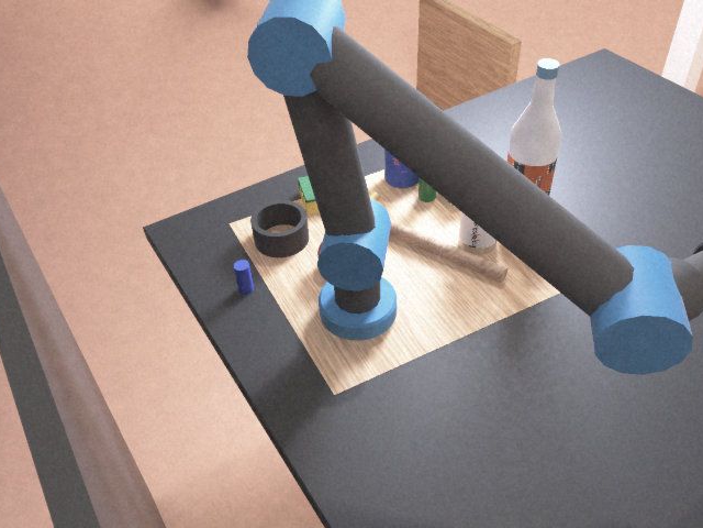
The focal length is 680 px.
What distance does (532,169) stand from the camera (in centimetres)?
105.9

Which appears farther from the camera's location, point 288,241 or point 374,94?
point 288,241

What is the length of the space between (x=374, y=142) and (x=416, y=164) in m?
0.684

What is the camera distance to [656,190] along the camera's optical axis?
1.238 meters

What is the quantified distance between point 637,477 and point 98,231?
6.962 feet

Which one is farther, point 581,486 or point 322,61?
point 581,486

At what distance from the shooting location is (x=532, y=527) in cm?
79.9

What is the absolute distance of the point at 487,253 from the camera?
3.721 ft

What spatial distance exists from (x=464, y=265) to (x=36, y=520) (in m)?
1.300

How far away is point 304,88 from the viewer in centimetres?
73.8

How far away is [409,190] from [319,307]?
34.9 cm

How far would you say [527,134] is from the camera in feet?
3.375

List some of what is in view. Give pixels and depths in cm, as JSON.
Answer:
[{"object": "cylinder", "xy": [243, 277], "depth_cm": 106.1}]

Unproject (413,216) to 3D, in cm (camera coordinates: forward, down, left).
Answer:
(121.1, -8.5, -11.0)

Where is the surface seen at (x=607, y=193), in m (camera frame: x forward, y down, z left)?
(1.238, -0.128, -0.464)

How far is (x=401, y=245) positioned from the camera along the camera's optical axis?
45.53 inches

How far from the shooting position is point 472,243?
1119 mm

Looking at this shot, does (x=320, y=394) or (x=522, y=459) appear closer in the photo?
(x=522, y=459)
